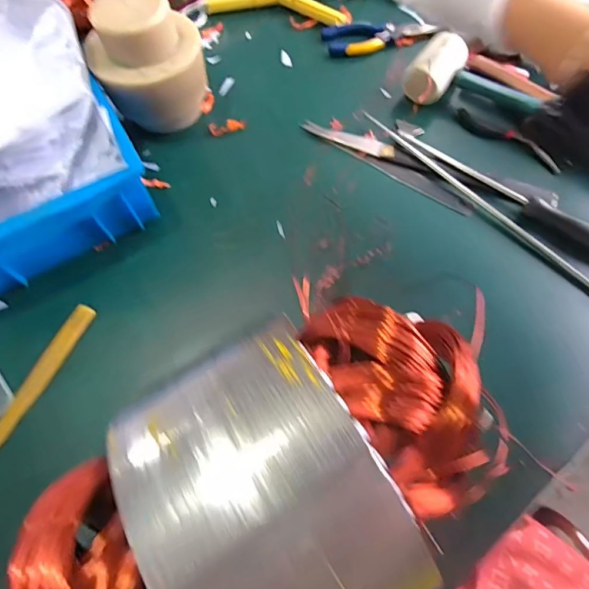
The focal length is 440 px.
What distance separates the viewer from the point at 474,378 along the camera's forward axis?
19.9cm

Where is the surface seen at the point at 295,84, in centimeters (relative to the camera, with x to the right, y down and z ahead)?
(0.3, -26.0, 50.6)

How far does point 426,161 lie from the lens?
448mm

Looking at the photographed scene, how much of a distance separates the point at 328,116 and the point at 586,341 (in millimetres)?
347

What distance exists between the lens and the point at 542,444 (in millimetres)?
386

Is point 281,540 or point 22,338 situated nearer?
point 281,540

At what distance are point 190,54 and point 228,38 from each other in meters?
0.152

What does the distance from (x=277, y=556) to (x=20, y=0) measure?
1.409 feet

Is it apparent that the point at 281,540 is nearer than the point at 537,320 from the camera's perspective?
Yes

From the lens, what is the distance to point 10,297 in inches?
16.61

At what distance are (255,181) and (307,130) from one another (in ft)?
0.283

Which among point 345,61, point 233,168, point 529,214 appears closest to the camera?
point 529,214

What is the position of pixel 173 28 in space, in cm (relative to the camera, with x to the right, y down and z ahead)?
(-11.9, -26.7, 41.2)

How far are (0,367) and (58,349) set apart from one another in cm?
4.9

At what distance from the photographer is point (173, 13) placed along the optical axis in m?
0.407

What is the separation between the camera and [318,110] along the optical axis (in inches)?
19.17

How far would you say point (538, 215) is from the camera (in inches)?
16.42

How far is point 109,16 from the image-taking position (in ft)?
1.248

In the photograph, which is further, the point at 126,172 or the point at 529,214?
the point at 529,214

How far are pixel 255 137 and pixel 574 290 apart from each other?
360mm

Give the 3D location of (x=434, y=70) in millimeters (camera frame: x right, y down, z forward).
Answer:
(153, -244, 441)

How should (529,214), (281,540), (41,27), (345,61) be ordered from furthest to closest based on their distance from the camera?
(345,61)
(529,214)
(41,27)
(281,540)

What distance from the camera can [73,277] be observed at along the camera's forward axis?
42.7cm
